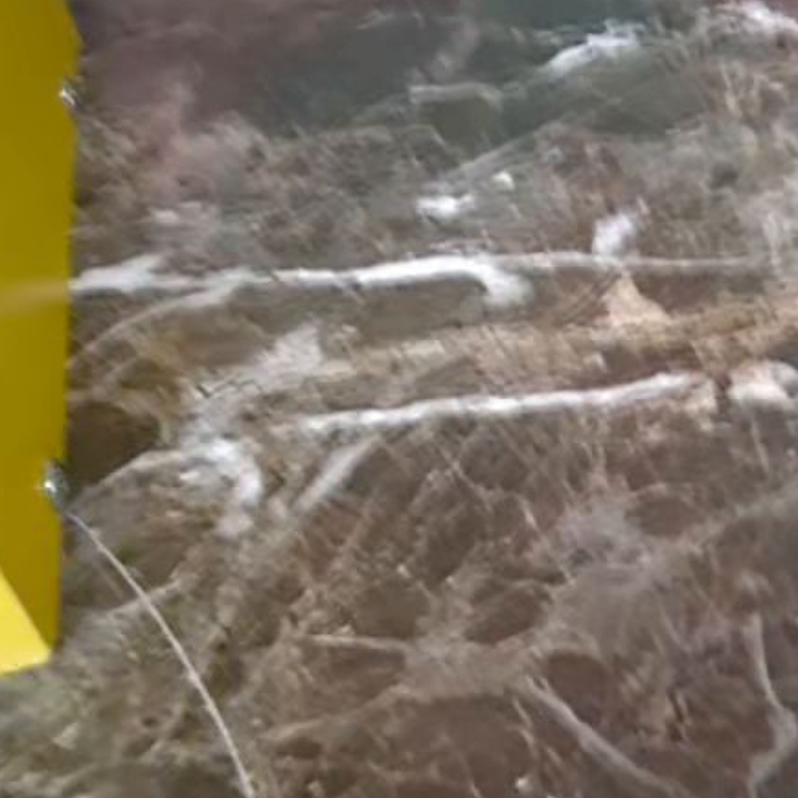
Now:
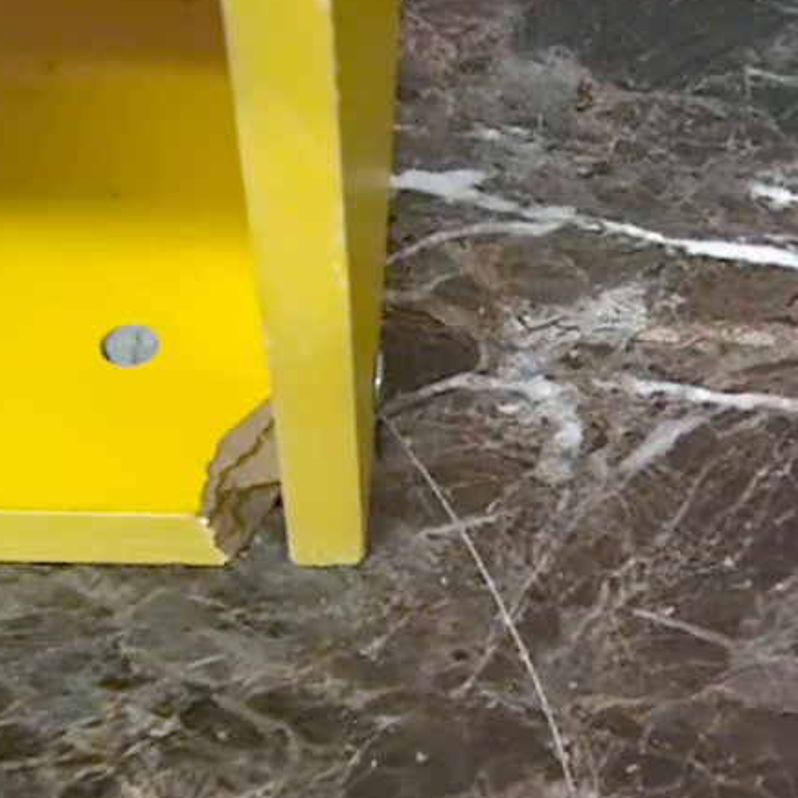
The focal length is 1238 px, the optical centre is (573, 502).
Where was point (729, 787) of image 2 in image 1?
[404, 782]
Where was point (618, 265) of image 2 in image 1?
[291, 312]
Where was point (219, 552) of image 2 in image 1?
out of view
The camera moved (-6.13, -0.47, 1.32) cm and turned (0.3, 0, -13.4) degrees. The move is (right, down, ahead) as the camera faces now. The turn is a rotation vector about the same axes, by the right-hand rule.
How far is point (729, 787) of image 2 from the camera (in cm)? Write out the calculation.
Same point in image 1: (404, 782)
Lens distortion: small, but non-square pixels can throw off triangulation
Depth ≈ 19.2 cm
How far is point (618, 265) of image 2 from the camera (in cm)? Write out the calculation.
Same point in image 1: (291, 312)
Lens distortion: small, but non-square pixels can throw off triangulation
Depth ≈ 26.2 cm
